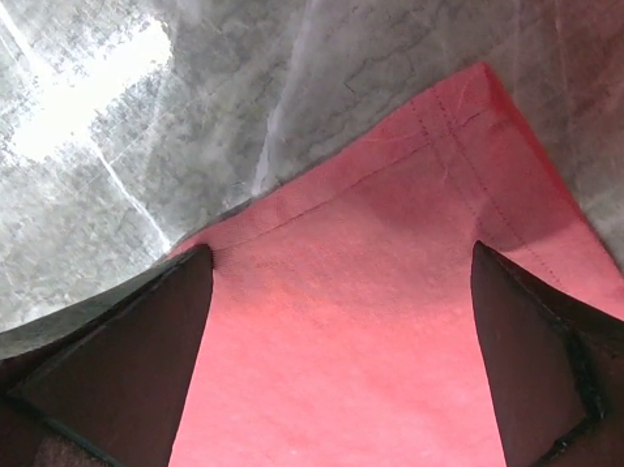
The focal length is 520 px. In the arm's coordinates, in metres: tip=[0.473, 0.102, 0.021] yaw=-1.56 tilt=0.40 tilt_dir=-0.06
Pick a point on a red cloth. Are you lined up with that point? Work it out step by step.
Red cloth: at (340, 395)
Where the gripper would land: (339, 248)
Error right in the image: about -0.001 m
Error up in the image: about -0.064 m
Image right, in the arm's axes = (cos(yaw), sin(yaw)) = (cos(-1.56), sin(-1.56)) = (0.011, -1.000)
Image up, in the arm's axes = (-sin(yaw), cos(yaw)) = (1.000, 0.011)
Move = error right * image right + error up * image up = -0.001 * (0.011, -1.000) + (-0.064) * (1.000, 0.011) = (-0.064, 0.000) m
Goal = tip + move = (0.473, 0.102) + (-0.064, 0.000) = (0.409, 0.102) m
Length of the move = sqrt((-0.064)^2 + 0.000^2) = 0.064 m
Lined up (within 0.02 m)? 0.064 >= 0.02, so no
